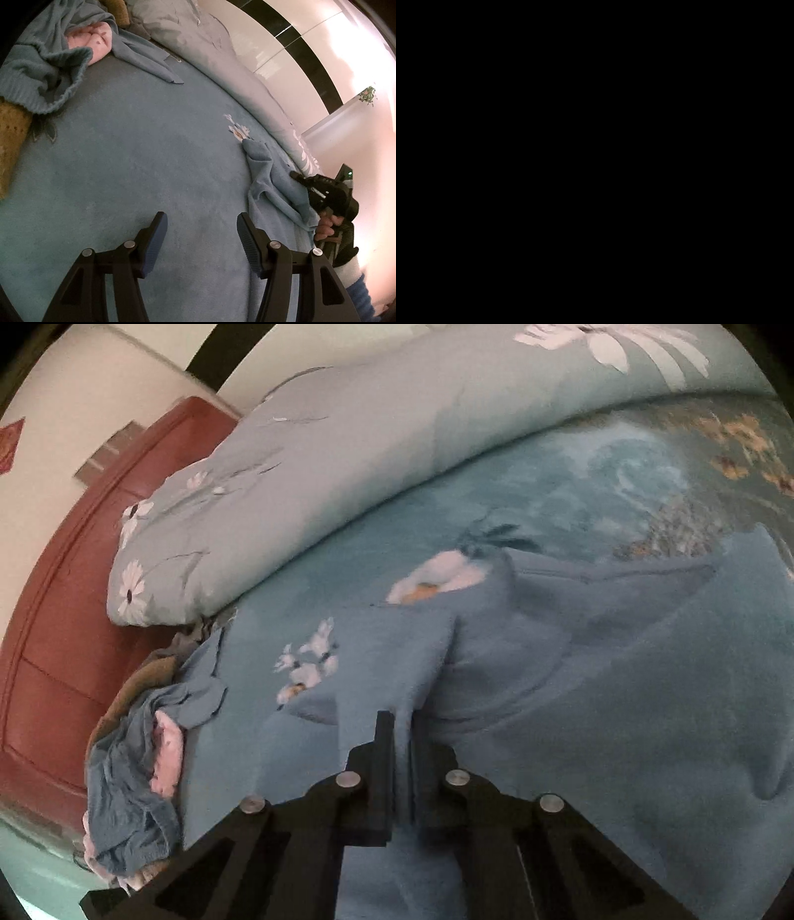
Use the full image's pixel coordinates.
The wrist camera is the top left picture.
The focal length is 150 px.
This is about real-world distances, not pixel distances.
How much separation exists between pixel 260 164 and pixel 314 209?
0.20 m

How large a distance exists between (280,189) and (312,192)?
0.290 feet

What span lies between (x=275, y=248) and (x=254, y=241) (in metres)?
0.01

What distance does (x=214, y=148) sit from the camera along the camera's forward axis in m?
0.23

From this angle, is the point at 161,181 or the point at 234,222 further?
the point at 234,222

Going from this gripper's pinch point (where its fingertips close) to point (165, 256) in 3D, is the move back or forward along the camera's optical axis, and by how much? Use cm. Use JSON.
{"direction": "back", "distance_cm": 2.3}

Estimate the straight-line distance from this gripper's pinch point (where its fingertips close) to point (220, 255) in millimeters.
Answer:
56

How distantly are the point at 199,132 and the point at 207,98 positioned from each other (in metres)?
0.14

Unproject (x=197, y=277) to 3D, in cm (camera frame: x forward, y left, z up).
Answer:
(11.3, 0.2, -9.3)

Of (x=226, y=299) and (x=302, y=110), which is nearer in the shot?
(x=226, y=299)

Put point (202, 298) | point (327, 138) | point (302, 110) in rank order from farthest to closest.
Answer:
point (327, 138) → point (302, 110) → point (202, 298)

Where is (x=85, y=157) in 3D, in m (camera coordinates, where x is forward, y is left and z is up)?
(0.101, 0.097, 0.014)

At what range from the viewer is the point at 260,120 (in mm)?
452

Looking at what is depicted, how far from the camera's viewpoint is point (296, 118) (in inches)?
60.29

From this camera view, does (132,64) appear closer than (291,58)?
Yes

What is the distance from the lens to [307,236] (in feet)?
1.04

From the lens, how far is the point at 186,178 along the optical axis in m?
0.16

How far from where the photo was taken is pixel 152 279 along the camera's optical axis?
0.300 feet

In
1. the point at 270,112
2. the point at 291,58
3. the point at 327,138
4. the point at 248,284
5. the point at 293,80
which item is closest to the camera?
the point at 248,284

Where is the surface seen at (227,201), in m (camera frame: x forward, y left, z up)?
(0.188, -0.036, -0.036)

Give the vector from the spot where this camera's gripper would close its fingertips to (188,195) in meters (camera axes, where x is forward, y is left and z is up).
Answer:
(0.023, 0.011, 0.012)

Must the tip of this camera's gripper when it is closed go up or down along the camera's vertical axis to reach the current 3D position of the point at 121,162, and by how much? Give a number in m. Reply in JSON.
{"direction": "up", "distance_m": 0.044}

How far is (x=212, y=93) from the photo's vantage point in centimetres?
33.9

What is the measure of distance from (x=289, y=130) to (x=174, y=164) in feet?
1.78

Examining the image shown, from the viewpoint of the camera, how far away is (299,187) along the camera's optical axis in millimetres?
288

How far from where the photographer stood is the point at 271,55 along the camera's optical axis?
43.21 inches

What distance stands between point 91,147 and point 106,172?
2.9 cm
